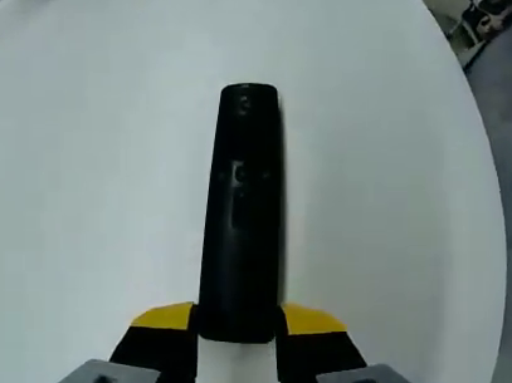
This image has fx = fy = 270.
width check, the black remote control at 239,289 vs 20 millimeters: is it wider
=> Yes
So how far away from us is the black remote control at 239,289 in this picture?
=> Approx. 110 millimeters
